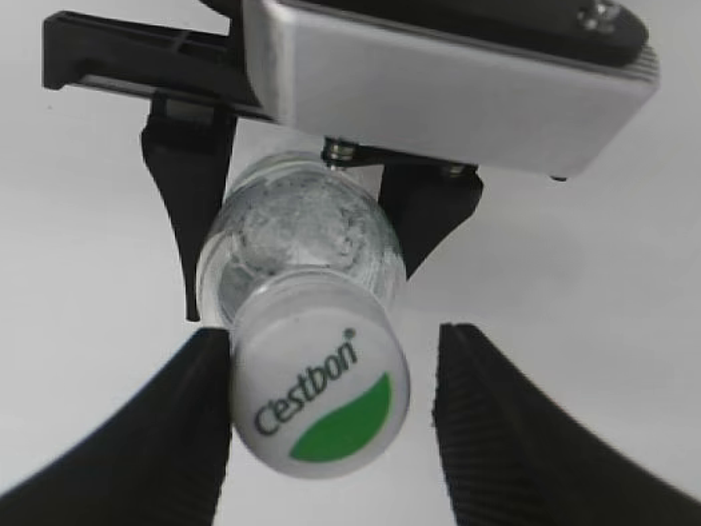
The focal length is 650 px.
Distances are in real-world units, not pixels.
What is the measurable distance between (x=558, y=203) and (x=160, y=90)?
0.185 m

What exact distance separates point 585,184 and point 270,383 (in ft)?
0.730

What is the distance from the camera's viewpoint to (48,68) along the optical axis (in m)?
0.166

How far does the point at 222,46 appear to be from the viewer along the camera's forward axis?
0.177 m

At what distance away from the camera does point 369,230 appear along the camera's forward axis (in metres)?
0.170

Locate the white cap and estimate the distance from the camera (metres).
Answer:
[319,378], 0.109 metres

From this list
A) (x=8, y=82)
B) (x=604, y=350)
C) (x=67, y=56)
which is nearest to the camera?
(x=67, y=56)

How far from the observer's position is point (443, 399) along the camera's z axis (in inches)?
4.61

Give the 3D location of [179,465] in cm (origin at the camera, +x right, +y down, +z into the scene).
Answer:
(-2.2, 2.6, 8.6)

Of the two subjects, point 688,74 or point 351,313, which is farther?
point 688,74

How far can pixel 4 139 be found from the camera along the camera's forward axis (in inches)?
10.63

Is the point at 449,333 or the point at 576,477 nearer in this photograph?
the point at 576,477

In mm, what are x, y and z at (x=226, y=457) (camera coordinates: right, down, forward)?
(-21, 33, 113)

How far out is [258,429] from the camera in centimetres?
10.9

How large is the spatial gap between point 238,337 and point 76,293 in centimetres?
19.7

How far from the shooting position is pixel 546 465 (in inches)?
3.01

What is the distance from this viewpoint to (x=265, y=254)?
0.159m

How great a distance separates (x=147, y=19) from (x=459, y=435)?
8.85 inches
